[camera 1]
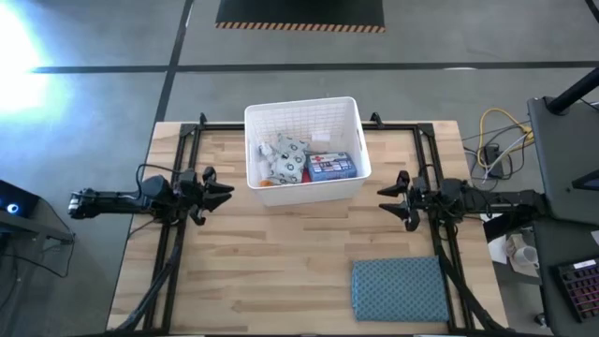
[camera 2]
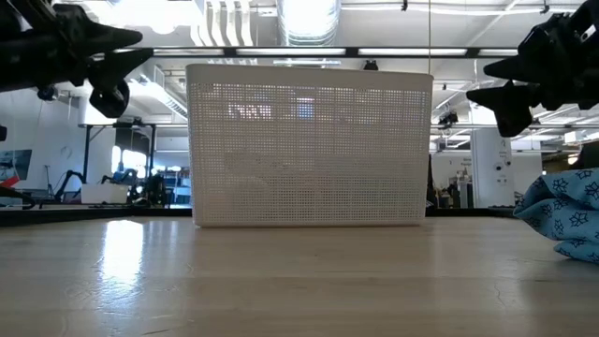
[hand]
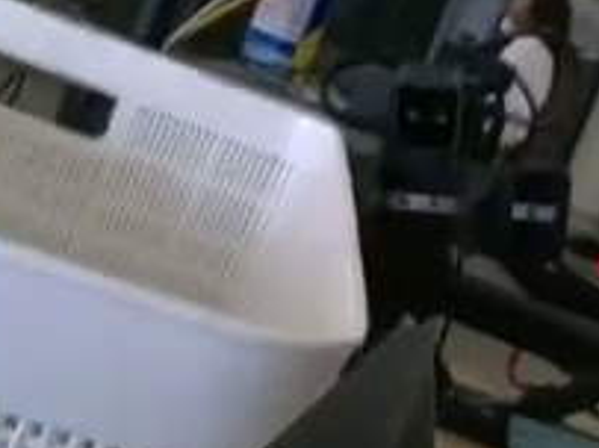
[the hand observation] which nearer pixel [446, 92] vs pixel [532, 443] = pixel [446, 92]
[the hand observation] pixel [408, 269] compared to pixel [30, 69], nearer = pixel [30, 69]
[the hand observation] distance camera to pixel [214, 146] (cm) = 48.9
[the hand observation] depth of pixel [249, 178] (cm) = 48.9
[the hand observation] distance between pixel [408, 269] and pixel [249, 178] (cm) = 28.1
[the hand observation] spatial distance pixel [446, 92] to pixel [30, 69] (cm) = 23.5
